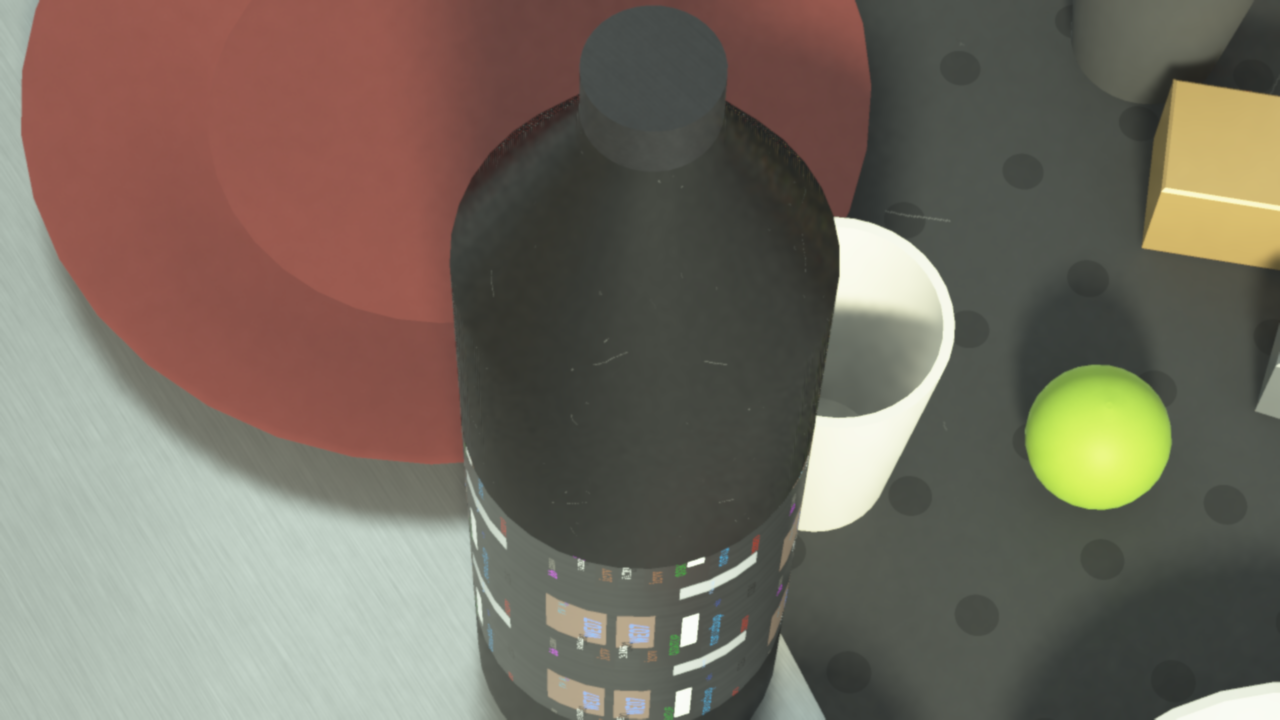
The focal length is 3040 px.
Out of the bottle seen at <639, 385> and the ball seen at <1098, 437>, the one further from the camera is the ball.
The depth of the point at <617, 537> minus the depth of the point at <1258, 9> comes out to -27.7 cm.
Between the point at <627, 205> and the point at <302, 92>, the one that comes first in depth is the point at <627, 205>.
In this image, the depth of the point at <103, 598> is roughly 89.3 cm.
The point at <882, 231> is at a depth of 84.7 cm.
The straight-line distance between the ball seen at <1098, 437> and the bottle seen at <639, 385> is 25.9 cm.
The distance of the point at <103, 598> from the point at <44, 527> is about 3.0 cm.
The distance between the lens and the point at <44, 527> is 90.2 cm.
